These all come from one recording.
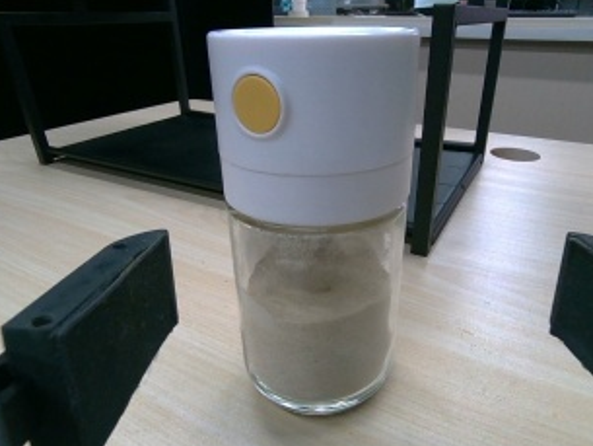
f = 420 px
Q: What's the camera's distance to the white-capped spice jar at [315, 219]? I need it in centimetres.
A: 11.1
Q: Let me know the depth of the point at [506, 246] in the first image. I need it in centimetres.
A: 26.3
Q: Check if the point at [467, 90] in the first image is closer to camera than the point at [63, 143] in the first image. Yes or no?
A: no
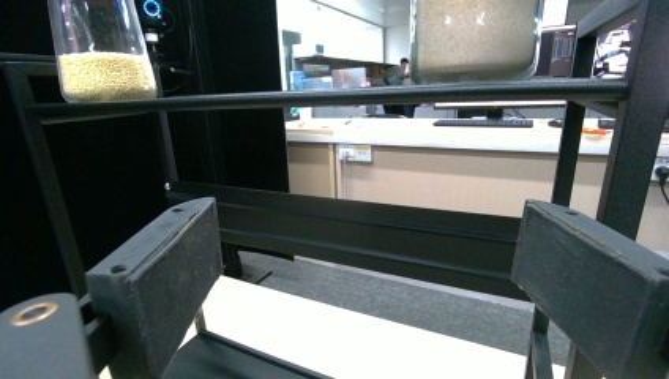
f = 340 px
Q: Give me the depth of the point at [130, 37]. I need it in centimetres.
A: 24.4
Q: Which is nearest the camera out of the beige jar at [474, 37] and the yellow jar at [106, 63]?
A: beige jar
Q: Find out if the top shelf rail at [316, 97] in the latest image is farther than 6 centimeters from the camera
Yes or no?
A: yes
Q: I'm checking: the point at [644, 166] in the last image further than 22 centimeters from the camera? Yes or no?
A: no
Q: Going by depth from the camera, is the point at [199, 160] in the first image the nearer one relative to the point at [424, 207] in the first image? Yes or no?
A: no
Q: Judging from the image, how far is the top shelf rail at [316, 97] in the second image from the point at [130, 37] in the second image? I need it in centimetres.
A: 18.1
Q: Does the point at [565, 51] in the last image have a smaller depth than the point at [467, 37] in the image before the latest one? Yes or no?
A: no
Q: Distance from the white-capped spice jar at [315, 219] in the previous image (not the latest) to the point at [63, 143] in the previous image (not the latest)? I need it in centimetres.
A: 48.7
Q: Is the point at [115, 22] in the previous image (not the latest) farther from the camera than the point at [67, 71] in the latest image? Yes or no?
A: yes
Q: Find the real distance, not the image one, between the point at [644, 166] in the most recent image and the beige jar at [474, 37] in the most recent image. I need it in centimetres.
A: 7.8
